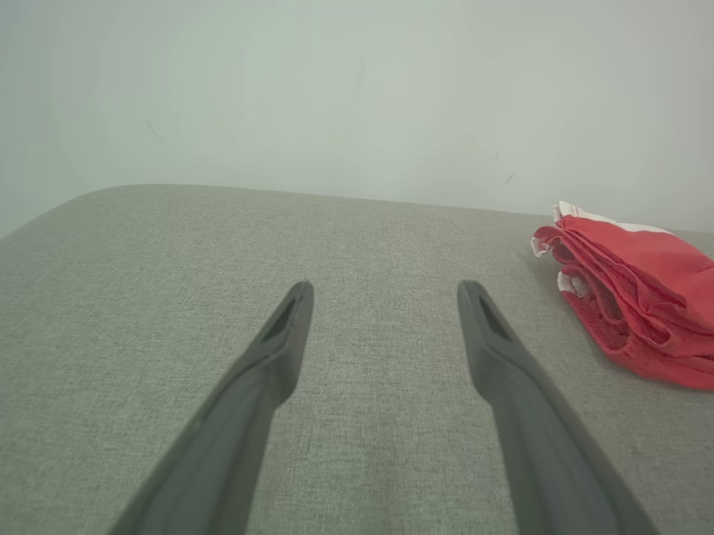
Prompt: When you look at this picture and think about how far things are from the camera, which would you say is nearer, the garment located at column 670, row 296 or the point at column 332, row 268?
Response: the garment located at column 670, row 296

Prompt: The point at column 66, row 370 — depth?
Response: approx. 21.0 cm

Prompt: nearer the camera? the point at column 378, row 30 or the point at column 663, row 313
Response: the point at column 663, row 313

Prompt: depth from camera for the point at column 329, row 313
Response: approx. 25.3 cm

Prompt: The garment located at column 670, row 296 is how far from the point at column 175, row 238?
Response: approx. 38.0 cm

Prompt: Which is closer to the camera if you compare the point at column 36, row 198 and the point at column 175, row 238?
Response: the point at column 175, row 238

